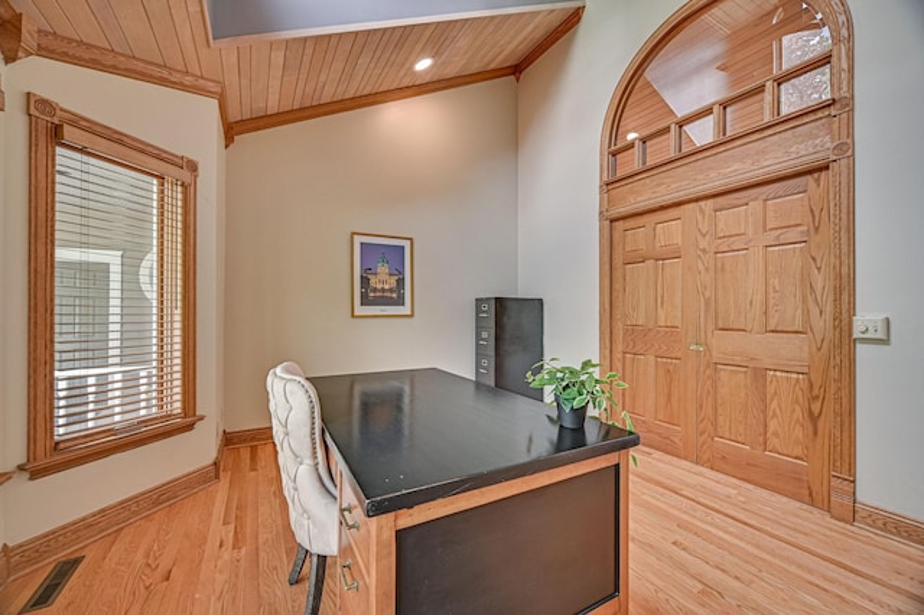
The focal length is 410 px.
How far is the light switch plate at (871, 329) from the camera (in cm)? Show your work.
Edge pixels: (852, 328), (889, 328)
Actual size ~ 18.9 cm
Size in the image = 889 - 852 = 37 px
Depth = focal length * actual size / size in the image = 410 * 18.9 / 37 = 209.4 cm
